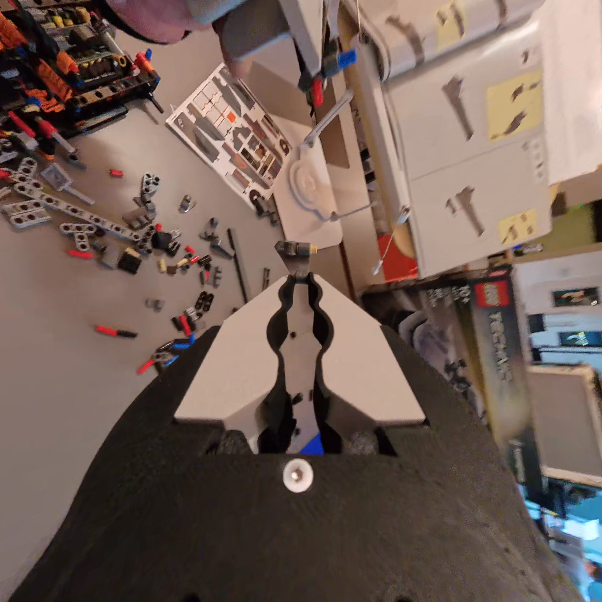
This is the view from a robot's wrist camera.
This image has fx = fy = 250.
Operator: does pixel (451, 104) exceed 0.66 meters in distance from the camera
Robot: No.
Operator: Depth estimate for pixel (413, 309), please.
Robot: 49.1 centimeters.
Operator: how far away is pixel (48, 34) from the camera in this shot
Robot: 18.1 centimeters.
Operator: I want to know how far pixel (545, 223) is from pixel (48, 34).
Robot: 55.5 centimeters.
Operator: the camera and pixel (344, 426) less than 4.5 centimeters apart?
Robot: No.
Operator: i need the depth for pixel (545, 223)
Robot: 35.2 centimeters.
